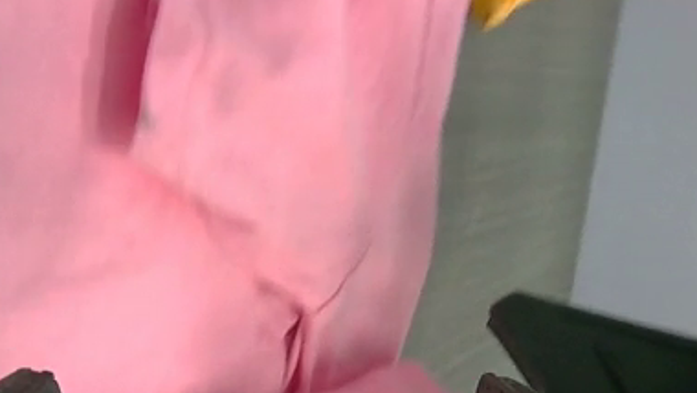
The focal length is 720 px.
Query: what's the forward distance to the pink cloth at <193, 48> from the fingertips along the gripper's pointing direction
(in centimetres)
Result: About 11.1 cm.
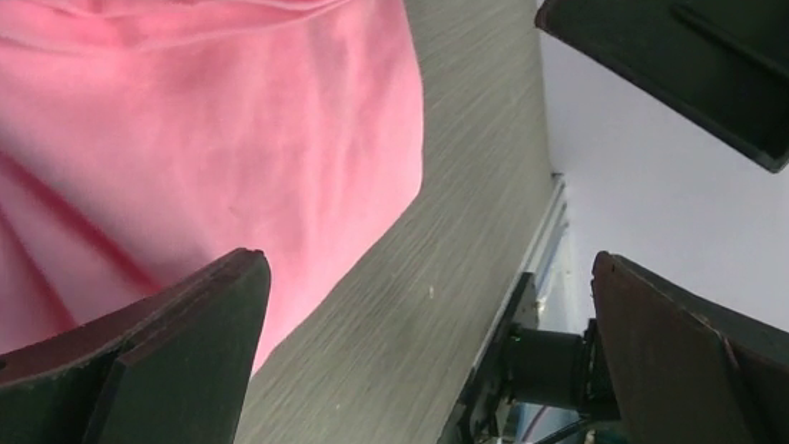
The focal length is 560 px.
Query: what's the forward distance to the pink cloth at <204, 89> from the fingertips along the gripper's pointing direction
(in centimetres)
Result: About 5.1 cm.
